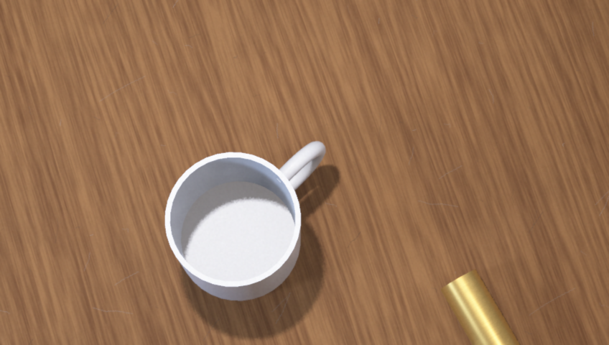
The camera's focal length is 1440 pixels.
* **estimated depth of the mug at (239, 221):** 0.97 m.
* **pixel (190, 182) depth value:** 0.91 m.
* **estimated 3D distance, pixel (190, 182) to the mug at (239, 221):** 0.07 m.
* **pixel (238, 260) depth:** 0.96 m.
